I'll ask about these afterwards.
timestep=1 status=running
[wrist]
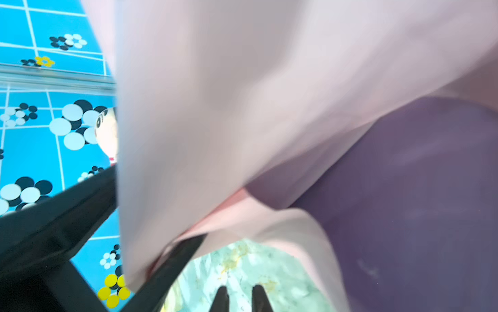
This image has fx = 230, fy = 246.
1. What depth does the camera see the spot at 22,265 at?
Estimated at 7.2 cm.
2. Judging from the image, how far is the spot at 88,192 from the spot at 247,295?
They're about 14.0 cm apart.
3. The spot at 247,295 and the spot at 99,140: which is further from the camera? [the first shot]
I'd go with the spot at 99,140.
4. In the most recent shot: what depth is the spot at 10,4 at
Looks like 39.5 cm.
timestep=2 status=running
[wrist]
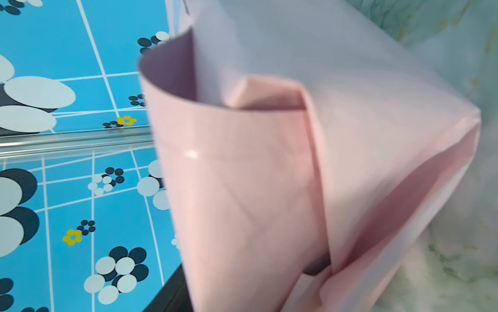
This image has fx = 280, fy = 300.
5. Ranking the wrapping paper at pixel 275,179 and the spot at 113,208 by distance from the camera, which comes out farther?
The spot at 113,208, I'd say.
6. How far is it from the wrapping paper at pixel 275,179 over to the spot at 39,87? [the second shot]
~65.9 cm
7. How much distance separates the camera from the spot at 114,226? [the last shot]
It's 72.3 cm away.
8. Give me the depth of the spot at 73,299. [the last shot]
66.2 cm or so.
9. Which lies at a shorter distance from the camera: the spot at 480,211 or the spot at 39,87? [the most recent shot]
That would be the spot at 480,211.
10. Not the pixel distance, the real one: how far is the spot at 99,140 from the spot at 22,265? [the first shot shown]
The distance is about 48.4 cm.
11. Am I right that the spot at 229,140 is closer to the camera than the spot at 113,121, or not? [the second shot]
Yes.
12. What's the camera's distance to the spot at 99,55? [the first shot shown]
It's about 54.7 cm away.
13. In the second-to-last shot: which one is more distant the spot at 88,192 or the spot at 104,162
The spot at 104,162 is deeper.
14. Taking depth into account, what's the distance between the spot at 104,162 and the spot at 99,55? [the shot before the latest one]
Best guess: 25.6 cm.
